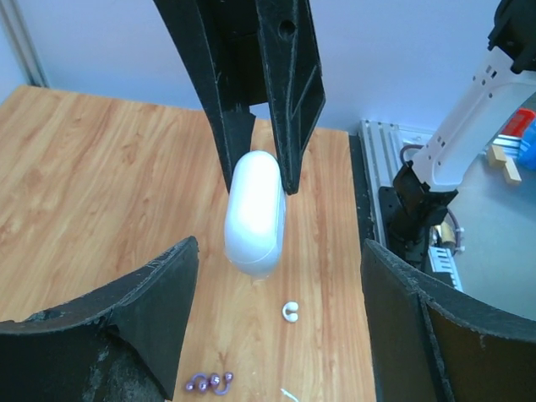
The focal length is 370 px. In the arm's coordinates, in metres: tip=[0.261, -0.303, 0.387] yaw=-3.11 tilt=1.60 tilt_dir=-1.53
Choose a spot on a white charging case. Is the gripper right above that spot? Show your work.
White charging case: pixel (256, 199)
Going straight down, the gripper lands at: (275, 265)
Gap right in the picture ~ -0.010 m
Gap up in the picture ~ 0.024 m
Picture right, in the arm's axes = (cos(yaw), sin(yaw)) = (cos(-3.11), sin(-3.11)) = (-1.000, -0.032)
Picture up, in the arm's axes = (-sin(yaw), cos(yaw)) = (0.032, -1.000)
Move = gap right * picture right + gap up * picture up = -0.010 * (-1.000, -0.032) + 0.024 * (0.032, -1.000) = (0.011, -0.024) m
Goal = tip + move = (0.261, -0.303) + (0.011, -0.024) = (0.272, -0.327) m
Length of the move = sqrt(0.011**2 + (-0.024)**2) = 0.026 m
Lined up (within 0.02 m)? 0.026 >= 0.02, so no
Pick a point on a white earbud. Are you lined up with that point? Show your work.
White earbud: pixel (289, 309)
Going straight down, the gripper lands at: (275, 265)
Gap right in the picture ~ 0.053 m
Gap up in the picture ~ 0.145 m, ignoring height (the point only appears below the landing spot because of the viewpoint)
Picture right, in the arm's axes = (cos(yaw), sin(yaw)) = (cos(-3.11), sin(-3.11)) = (-1.000, -0.032)
Picture up, in the arm's axes = (-sin(yaw), cos(yaw)) = (0.032, -1.000)
Move = gap right * picture right + gap up * picture up = 0.053 * (-1.000, -0.032) + 0.145 * (0.032, -1.000) = (-0.048, -0.147) m
Goal = tip + move = (0.261, -0.303) + (-0.048, -0.147) = (0.213, -0.450) m
Length of the move = sqrt((-0.048)**2 + (-0.147)**2) = 0.155 m
Lined up (within 0.02 m)? 0.155 >= 0.02, so no
